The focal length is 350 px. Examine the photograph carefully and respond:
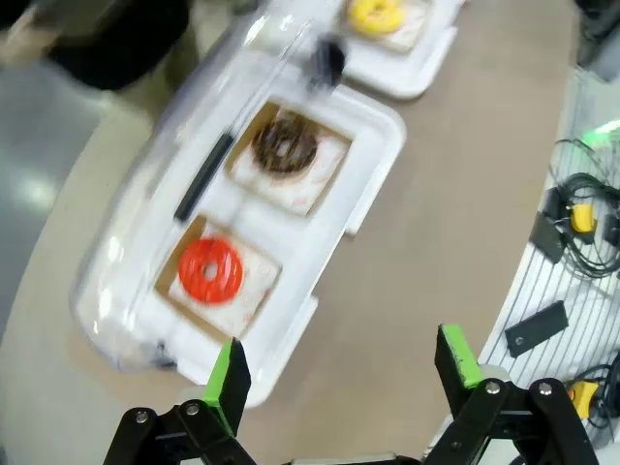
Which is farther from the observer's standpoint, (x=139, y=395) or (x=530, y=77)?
(x=530, y=77)

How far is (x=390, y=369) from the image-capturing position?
45.5cm

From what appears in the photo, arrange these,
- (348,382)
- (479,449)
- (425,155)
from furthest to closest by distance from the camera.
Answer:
1. (425,155)
2. (348,382)
3. (479,449)

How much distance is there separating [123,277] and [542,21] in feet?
2.893

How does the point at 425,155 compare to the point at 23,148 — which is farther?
the point at 23,148

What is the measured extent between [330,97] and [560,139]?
56.5 cm

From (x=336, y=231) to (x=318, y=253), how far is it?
0.040 metres

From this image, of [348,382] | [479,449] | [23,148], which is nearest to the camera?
[479,449]

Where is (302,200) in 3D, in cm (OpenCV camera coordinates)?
(-0.9, -5.2, 48.8)

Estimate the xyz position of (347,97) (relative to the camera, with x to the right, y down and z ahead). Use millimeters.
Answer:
(56, -206, 488)

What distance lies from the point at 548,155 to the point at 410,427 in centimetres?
49.0

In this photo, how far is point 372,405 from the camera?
1.471 ft

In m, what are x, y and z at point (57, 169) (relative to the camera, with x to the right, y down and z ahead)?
(-1.357, -0.368, 1.529)

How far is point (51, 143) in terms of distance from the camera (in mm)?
1561

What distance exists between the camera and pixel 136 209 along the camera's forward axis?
346 millimetres

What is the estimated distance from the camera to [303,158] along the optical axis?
471mm

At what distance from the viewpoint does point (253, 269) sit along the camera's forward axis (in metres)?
0.462

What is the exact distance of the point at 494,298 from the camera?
46.1 cm

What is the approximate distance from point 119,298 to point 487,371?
365mm

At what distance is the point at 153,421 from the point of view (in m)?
0.090

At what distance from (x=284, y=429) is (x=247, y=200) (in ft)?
1.095

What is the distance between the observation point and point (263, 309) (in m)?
0.464

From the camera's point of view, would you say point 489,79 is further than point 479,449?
Yes
